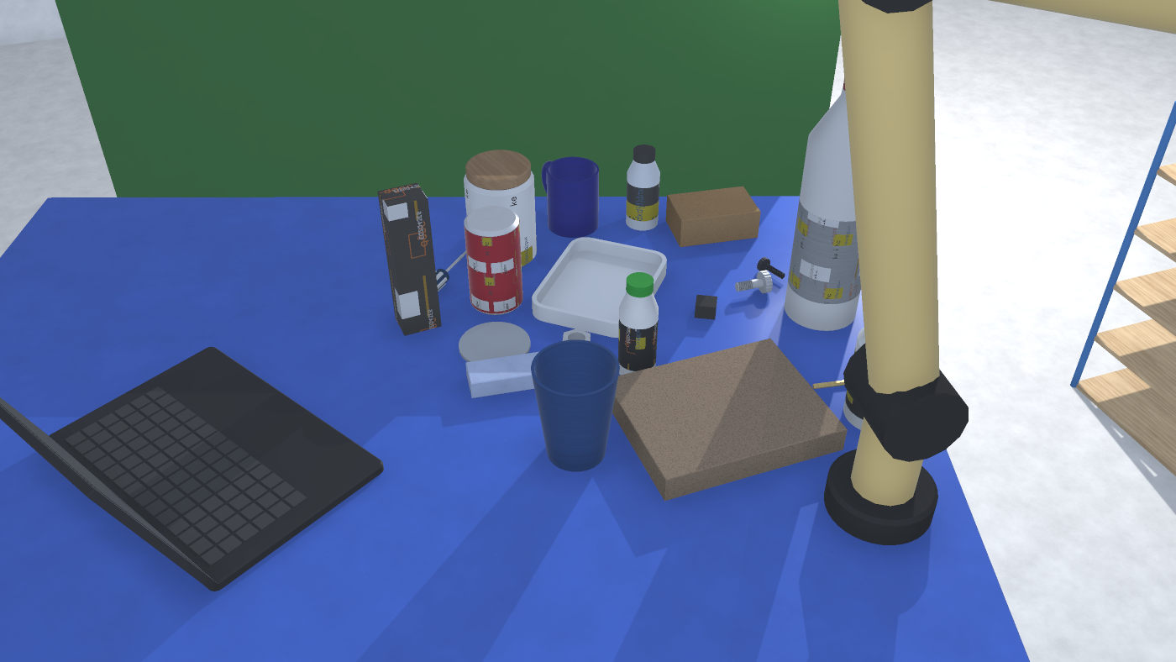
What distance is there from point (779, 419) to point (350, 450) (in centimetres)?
45.0

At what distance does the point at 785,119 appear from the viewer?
1691mm

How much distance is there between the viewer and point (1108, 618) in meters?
1.91

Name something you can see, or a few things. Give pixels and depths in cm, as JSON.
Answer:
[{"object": "cup", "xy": [575, 414], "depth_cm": 101.9}, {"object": "bolt", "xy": [758, 283], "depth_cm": 132.0}]

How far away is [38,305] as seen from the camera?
4.304 feet

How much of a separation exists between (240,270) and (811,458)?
77.4cm

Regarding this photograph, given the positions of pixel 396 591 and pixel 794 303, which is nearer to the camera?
pixel 396 591

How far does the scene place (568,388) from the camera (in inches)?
43.16

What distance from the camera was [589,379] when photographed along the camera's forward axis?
1088 millimetres

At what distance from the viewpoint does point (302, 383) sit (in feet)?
3.91

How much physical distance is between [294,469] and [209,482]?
8.3 centimetres

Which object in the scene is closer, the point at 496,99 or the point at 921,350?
the point at 921,350

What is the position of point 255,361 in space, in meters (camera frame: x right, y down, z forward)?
(-0.389, 0.036, 1.224)

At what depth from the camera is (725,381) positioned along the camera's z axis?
3.764 ft

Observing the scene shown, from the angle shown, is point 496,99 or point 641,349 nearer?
point 641,349

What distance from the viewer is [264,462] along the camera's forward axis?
107.5 centimetres

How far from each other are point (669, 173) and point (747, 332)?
0.55 meters

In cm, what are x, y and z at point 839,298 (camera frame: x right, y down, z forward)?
(29.9, -3.8, 124.2)
